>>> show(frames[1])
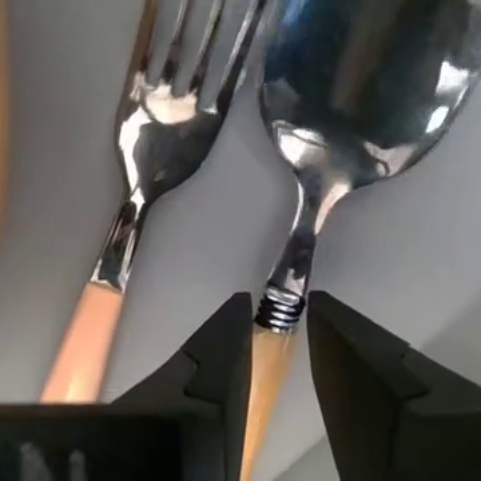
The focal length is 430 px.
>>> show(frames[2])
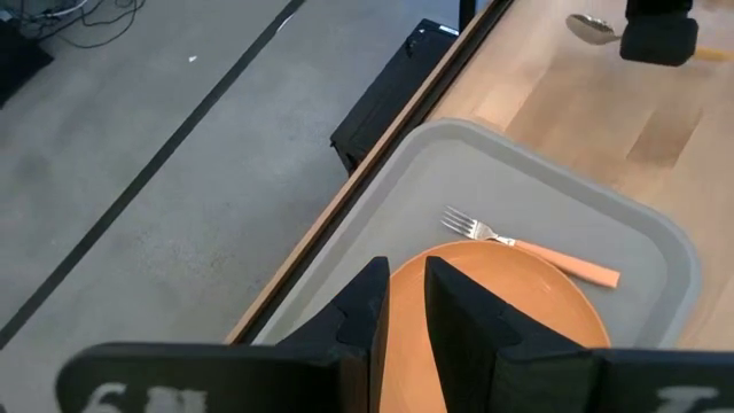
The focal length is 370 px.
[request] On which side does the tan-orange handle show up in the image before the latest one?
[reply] left
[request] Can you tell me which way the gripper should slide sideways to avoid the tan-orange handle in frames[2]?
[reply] left
